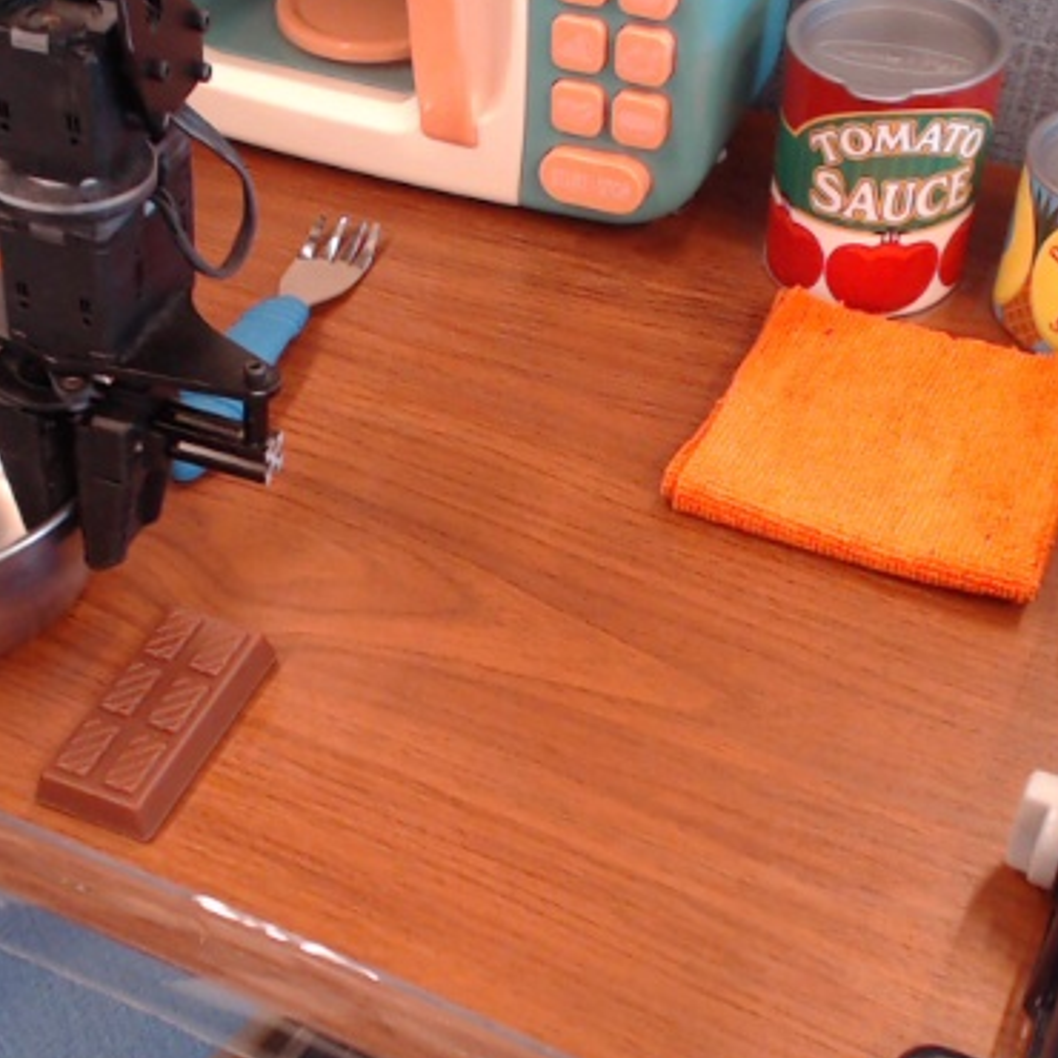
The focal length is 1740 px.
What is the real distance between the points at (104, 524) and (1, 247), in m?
0.08
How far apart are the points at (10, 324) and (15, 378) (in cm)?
1.9
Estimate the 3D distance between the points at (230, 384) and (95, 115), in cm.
7.0
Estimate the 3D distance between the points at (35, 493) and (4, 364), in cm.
3.4
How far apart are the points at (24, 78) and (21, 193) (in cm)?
2.5
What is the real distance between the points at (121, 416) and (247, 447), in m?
0.03
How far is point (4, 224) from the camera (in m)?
0.40
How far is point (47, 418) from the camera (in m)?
0.43
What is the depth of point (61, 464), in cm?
44.9
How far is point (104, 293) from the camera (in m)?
0.40
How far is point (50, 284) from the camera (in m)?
0.40
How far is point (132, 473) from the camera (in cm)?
42.9
